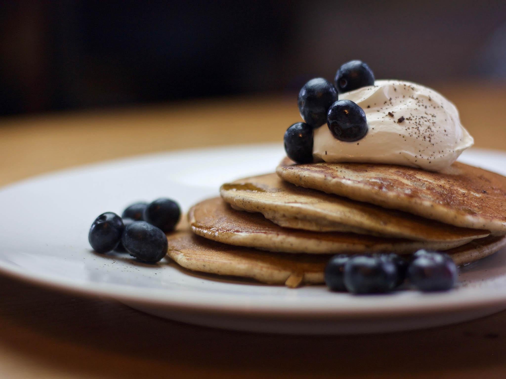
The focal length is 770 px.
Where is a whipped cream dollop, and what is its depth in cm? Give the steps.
Location: (399, 128)
Edge pixels: (314, 133), (461, 125)
Size in the image = √((461 - 314)² + (133 - 125)²) = 147 px
Actual size ≈ 5.3 cm
Distance = focal length × actual size / size in the image = 770 × 5.3 / 147 = 27.8 cm
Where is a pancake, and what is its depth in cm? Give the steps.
Location: (291, 240)
Edge pixels: (188, 219), (469, 240)
Size in the image = √((469 - 188)² + (240 - 219)²) = 282 px
Actual size ≈ 9.1 cm
Distance = focal length × actual size / size in the image = 770 × 9.1 / 282 = 24.8 cm
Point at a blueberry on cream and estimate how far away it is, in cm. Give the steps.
Location: (316, 101)
Edge pixels: (309, 124), (323, 78)
Size in the image = √((323 - 309)² + (124 - 78)²) = 48 px
Actual size ≈ 1.7 cm
Distance = focal length × actual size / size in the image = 770 × 1.7 / 48 = 27.3 cm
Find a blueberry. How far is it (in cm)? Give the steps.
Location: (370, 274)
Edge pixels: (344, 274), (397, 274)
Size in the image = 397 - 344 = 53 px
Actual size ≈ 1.5 cm
Distance = focal length × actual size / size in the image = 770 × 1.5 / 53 = 21.8 cm
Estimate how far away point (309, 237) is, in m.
0.244
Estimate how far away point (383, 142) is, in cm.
26.8
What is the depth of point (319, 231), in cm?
24.5
